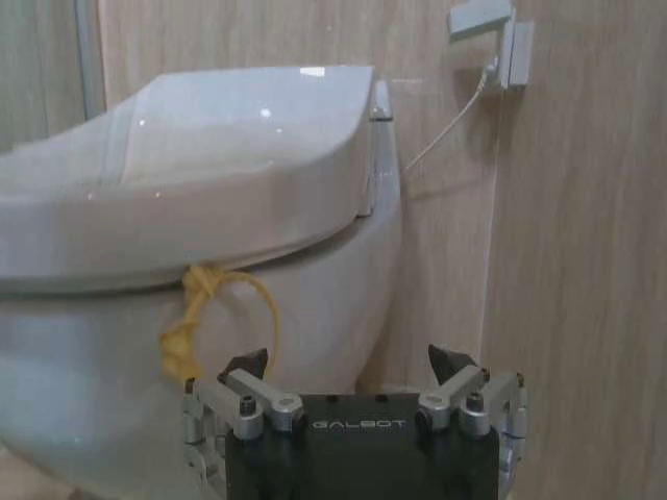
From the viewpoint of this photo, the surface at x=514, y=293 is 614 millimeters away.
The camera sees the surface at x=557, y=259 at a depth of 474 millimeters.
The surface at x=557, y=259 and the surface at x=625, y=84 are 185 millimeters apart.
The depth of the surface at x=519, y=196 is 615 millimeters.
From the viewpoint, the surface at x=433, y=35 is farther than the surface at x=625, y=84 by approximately 393 millimeters.
